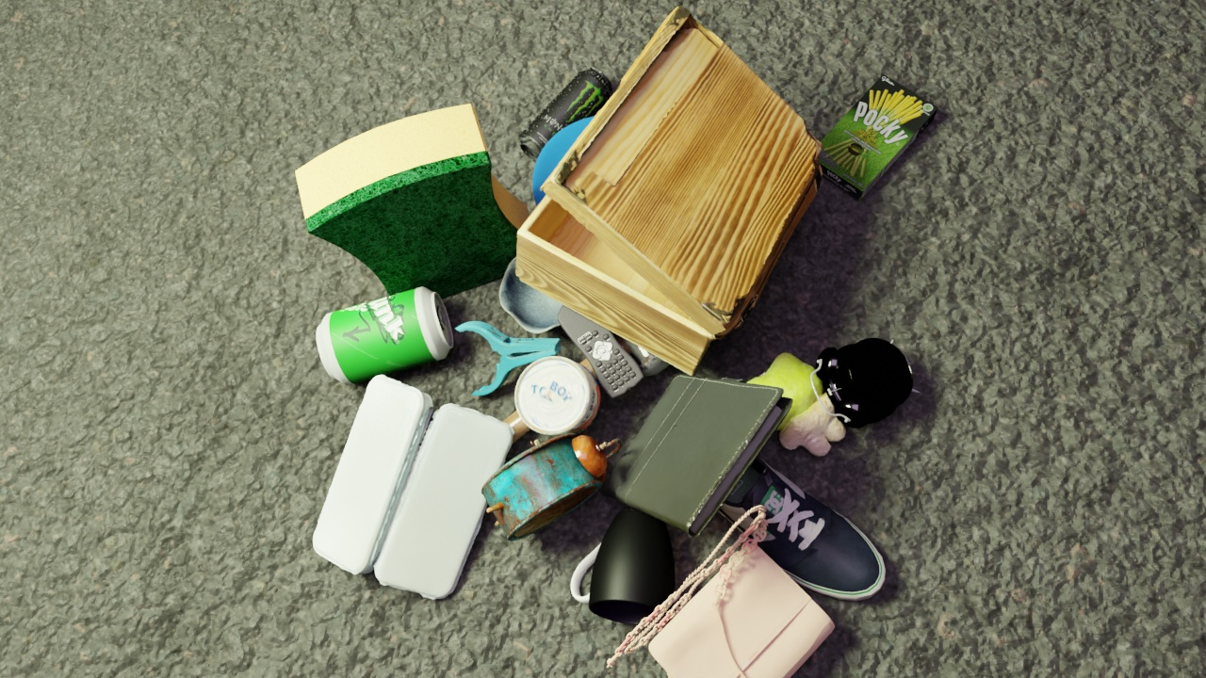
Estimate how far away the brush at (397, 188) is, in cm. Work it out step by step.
Edges: (306, 228), (491, 166)
Actual size across the view ≈ 21.6 cm
Apparent size = √((491 - 306)² + (228 - 166)²) = 195 px
Focal length ≈ 860 px
Depth = focal length · actual size / apparent size = 860 · 21.6 / 195 = 95.3 cm
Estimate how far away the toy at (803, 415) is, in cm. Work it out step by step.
Edges: (773, 359), (825, 455)
Actual size across the view ≈ 11.8 cm
Apparent size = √((825 - 773)² + (455 - 359)²) = 109 px
Depth = focal length · actual size / apparent size = 860 · 11.8 / 109 = 93.1 cm
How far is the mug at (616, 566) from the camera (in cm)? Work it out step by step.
Edges: (666, 524), (597, 615)
Actual size across the view ≈ 11.9 cm
Apparent size = √((666 - 597)² + (615 - 524)²) = 114 px
Depth = focal length · actual size / apparent size = 860 · 11.9 / 114 = 89.8 cm
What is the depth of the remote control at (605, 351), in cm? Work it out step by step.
Edges: (562, 306), (623, 394)
Actual size across the view ≈ 11.8 cm
Apparent size = √((623 - 562)² + (394 - 306)²) = 107 px
Depth = focal length · actual size / apparent size = 860 · 11.8 / 107 = 94.8 cm
